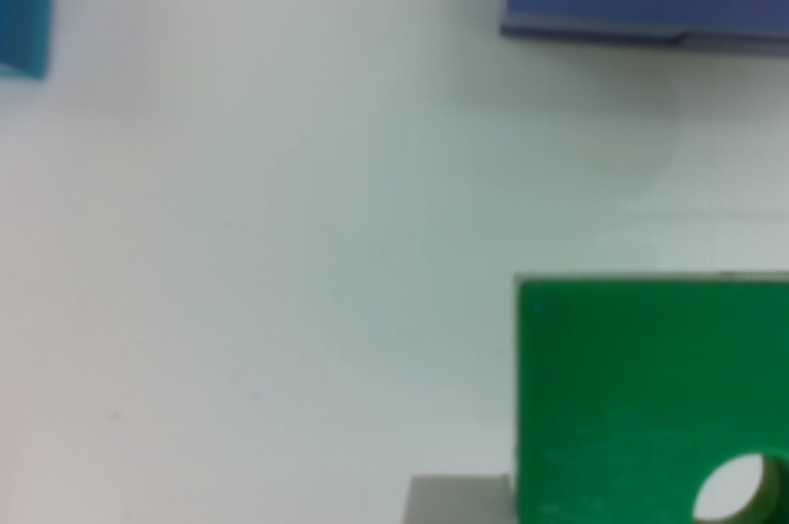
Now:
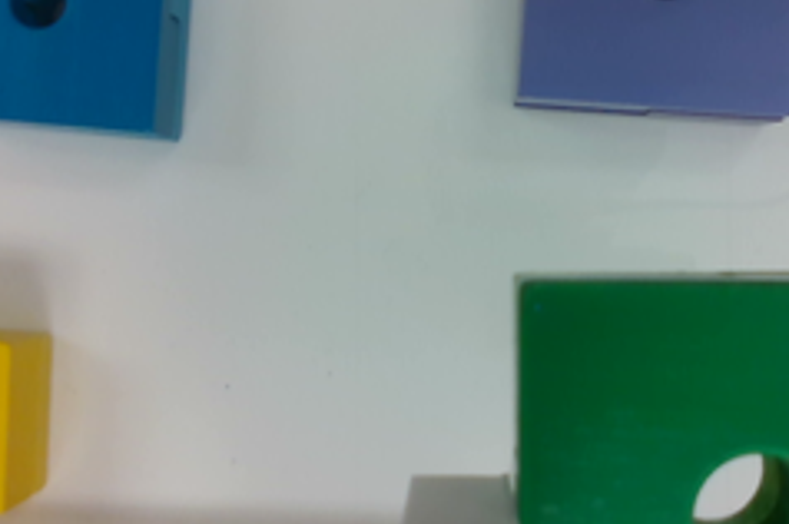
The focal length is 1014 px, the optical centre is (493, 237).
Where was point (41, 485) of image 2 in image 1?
out of view
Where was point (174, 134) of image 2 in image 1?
[32, 66]
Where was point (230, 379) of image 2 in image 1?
[115, 402]
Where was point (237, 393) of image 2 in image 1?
[124, 420]
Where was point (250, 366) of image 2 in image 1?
[142, 383]
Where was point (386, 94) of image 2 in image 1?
[326, 15]
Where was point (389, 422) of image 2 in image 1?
[332, 458]
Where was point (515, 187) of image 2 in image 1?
[501, 141]
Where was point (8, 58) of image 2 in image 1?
out of view
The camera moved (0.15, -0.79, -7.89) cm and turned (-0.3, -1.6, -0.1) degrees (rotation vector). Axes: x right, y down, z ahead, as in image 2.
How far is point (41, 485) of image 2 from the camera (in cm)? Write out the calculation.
Match in image 1: out of view, so can't triangulate
Depth by eye ~ 30.8 cm
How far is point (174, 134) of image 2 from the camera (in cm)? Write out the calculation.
Match in image 1: (32, 66)
Lens distortion: small
Corrected for the turn = (32, 66) rotated by (0.3, 1.6, 0.1) degrees = (66, 62)
Parallax in x = 66 - 174 = -108 px
Pixels from centre = 66 - 493 = -427 px
Depth = (focal length * move right - pixels from centre * move ahead) / parallax = (1014 * 0.15 - (-427) * (-7.89)) / (-108) = (152.1 - 3369.03) / (-108) = -3216.93 / (-108) = 29.8 cm
